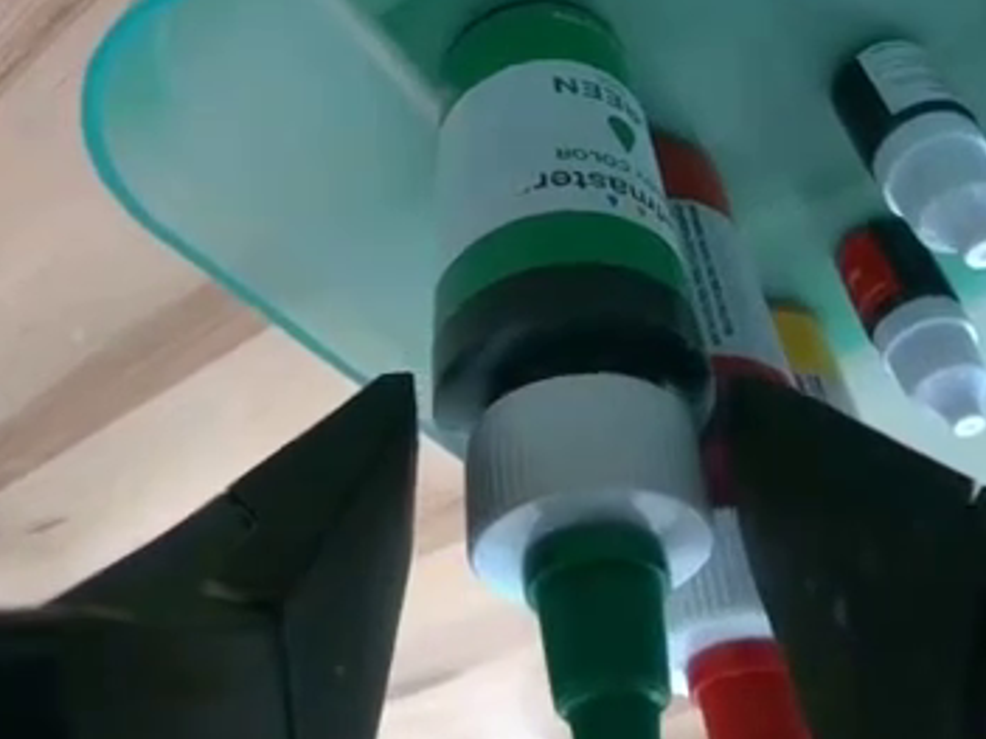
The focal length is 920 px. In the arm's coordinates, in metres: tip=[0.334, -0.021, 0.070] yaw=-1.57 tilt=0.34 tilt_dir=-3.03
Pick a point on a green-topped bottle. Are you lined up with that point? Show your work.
Green-topped bottle: pixel (551, 288)
Where the gripper would land: (592, 422)
Offset right in the image ≈ -0.005 m
Offset up in the image ≈ 0.017 m
Image right, in the arm's axes = (cos(yaw), sin(yaw)) = (cos(-1.57), sin(-1.57)) = (0.001, -1.000)
Image up, in the arm's axes = (-sin(yaw), cos(yaw)) = (1.000, 0.001)
Move = offset right × image right + offset up × image up = -0.005 × (0.001, -1.000) + 0.017 × (1.000, 0.001) = (0.017, 0.005) m
Target = tip + move = (0.334, -0.021) + (0.017, 0.005) = (0.351, -0.016) m
Distance to move = √(0.017² + 0.005²) = 0.018 m
Lined up (within 0.02 m)? 0.018 < 0.02, so yes
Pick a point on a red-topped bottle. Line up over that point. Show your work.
Red-topped bottle: pixel (734, 639)
Where the gripper would land: (592, 422)
Offset right in the image ≈ 0.018 m
Offset up in the image ≈ -0.024 m
Image right, in the arm's axes = (cos(yaw), sin(yaw)) = (cos(-1.57), sin(-1.57)) = (0.001, -1.000)
Image up, in the arm's axes = (-sin(yaw), cos(yaw)) = (1.000, 0.001)
Move = offset right × image right + offset up × image up = 0.018 × (0.001, -1.000) + (-0.024) × (1.000, 0.001) = (-0.024, -0.018) m
Target = tip + move = (0.334, -0.021) + (-0.024, -0.018) = (0.310, -0.039) m
Distance to move = √((-0.024)² + (-0.018)²) = 0.030 m
Lined up already (within 0.02 m)? 0.030 ≥ 0.02, so no
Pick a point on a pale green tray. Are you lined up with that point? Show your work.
Pale green tray: pixel (214, 35)
Where the gripper would land: (592, 422)
Offset right in the image ≈ -0.059 m
Offset up in the image ≈ 0.011 m
Image right, in the arm's axes = (cos(yaw), sin(yaw)) = (cos(-1.57), sin(-1.57)) = (0.001, -1.000)
Image up, in the arm's axes = (-sin(yaw), cos(yaw)) = (1.000, 0.001)
Move = offset right × image right + offset up × image up = -0.059 × (0.001, -1.000) + 0.011 × (1.000, 0.001) = (0.011, 0.059) m
Target = tip + move = (0.334, -0.021) + (0.011, 0.059) = (0.345, 0.038) m
Distance to move = √(0.011² + 0.059²) = 0.060 m
Lined up (within 0.02 m)? 0.060 ≥ 0.02, so no
